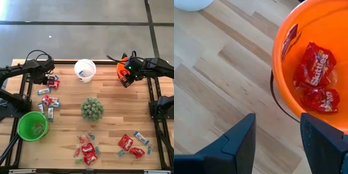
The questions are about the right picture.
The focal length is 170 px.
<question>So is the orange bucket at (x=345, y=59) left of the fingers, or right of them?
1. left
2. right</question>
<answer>2</answer>
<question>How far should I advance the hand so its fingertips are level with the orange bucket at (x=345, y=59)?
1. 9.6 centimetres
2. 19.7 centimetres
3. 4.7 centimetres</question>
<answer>2</answer>
